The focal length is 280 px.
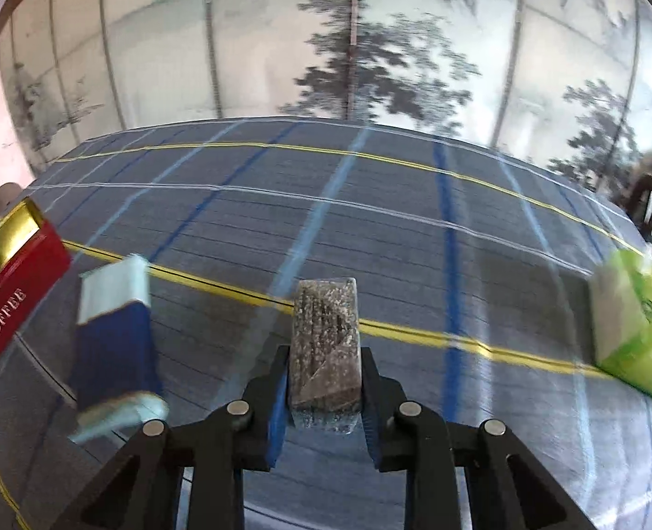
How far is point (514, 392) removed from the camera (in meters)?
0.116

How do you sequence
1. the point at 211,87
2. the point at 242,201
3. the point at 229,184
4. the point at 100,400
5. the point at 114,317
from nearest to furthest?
the point at 100,400 < the point at 114,317 < the point at 242,201 < the point at 229,184 < the point at 211,87

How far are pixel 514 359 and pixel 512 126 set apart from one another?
928 millimetres

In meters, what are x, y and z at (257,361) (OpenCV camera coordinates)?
(-0.034, 0.048, 0.133)

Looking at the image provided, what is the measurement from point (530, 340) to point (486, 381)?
0.048 m

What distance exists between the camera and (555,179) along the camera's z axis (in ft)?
1.088

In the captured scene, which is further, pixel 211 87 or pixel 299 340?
pixel 211 87

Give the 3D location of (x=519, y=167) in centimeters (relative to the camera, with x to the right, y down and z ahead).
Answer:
(28.9, -14.9, 33.3)

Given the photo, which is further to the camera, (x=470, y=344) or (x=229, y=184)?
(x=229, y=184)

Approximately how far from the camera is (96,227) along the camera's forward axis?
217mm

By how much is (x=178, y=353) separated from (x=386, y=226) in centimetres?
16.6

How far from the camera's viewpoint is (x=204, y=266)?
179 mm

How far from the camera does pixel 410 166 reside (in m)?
0.290

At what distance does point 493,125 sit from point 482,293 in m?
0.869

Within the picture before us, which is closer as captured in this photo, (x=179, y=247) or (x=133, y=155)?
(x=179, y=247)

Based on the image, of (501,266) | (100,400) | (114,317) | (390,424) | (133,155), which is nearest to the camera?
(390,424)

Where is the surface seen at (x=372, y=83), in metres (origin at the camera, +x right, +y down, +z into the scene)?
(0.137, -0.539, 0.708)

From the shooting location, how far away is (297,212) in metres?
0.221

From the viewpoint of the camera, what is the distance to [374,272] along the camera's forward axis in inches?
6.96

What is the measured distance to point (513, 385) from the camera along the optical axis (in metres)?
0.120

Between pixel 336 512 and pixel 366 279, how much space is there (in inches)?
5.14

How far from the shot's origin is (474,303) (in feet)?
0.523

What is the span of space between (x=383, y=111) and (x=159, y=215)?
30.16 inches
